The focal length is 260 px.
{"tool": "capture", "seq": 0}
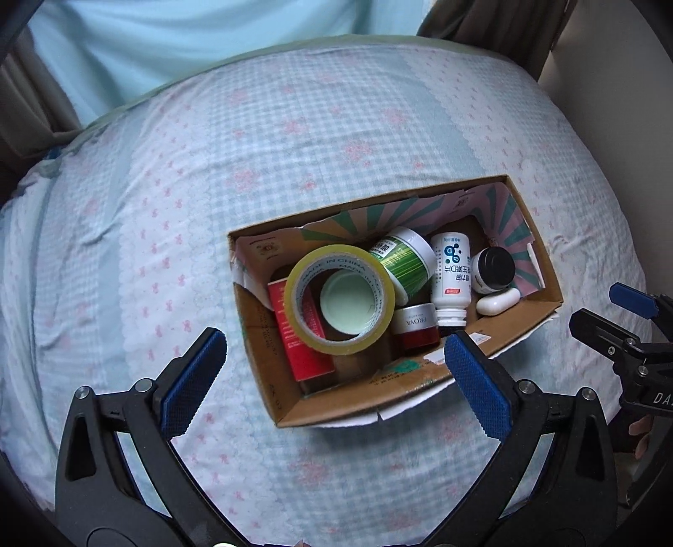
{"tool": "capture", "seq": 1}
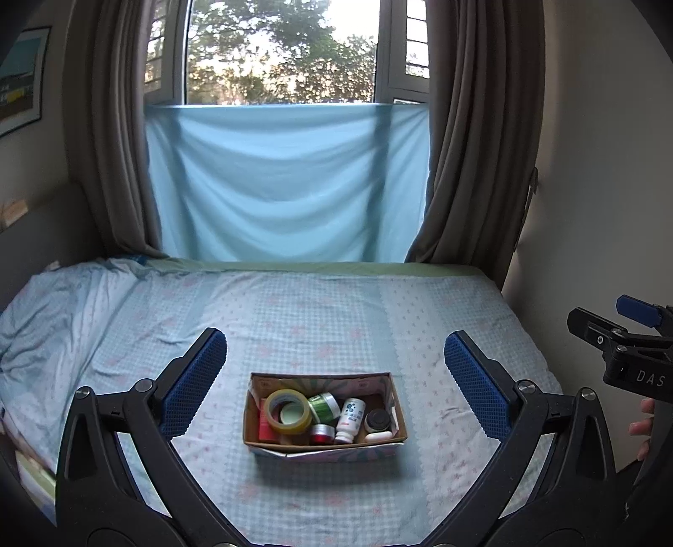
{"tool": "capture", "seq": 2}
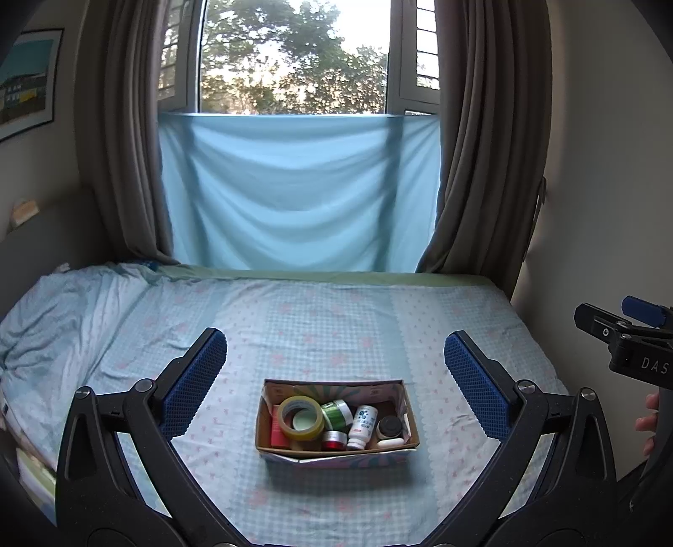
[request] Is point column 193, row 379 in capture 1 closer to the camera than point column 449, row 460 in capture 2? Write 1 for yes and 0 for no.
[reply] 1
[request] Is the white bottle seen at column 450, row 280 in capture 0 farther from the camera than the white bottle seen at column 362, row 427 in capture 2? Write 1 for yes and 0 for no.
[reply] 0
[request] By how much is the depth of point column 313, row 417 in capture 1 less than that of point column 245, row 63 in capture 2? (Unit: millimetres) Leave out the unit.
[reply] 366
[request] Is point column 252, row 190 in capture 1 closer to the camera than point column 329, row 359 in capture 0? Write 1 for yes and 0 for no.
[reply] 0
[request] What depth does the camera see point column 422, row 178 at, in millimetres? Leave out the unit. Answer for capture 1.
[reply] 1084
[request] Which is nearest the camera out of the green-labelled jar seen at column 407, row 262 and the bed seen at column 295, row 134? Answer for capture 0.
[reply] green-labelled jar
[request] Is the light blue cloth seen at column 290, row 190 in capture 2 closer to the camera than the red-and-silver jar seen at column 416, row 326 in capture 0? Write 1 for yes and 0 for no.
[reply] 0
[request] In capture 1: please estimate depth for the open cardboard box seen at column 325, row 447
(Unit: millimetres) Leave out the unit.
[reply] 382
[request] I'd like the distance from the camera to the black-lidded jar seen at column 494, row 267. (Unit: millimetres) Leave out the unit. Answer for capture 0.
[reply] 265
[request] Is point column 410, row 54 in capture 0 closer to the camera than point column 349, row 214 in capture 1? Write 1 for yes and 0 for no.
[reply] 1
